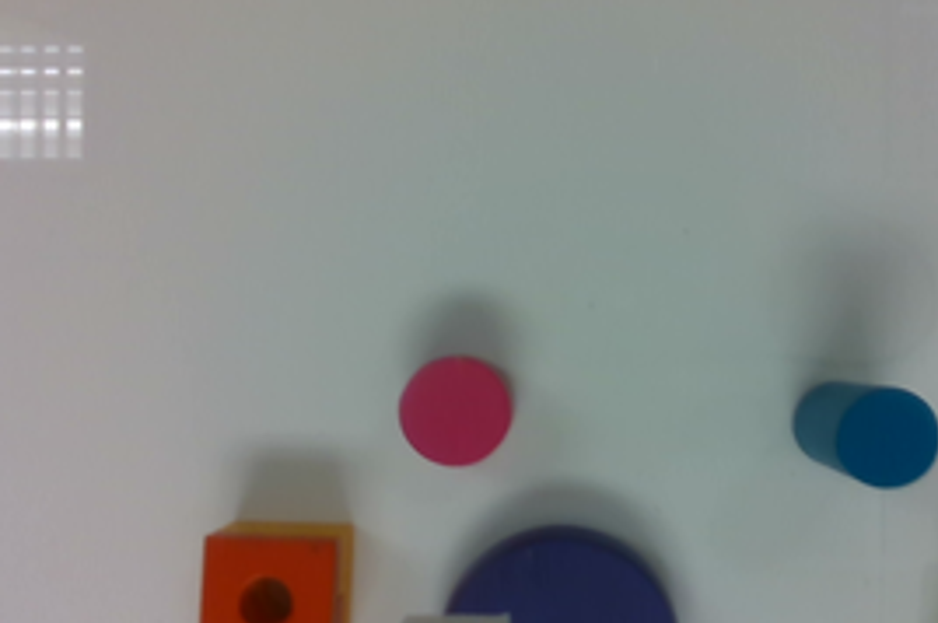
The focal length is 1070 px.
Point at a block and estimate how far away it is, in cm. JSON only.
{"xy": [278, 579], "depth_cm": 33.5}
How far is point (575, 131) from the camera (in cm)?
35.8
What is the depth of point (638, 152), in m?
0.358
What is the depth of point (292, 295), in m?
0.360
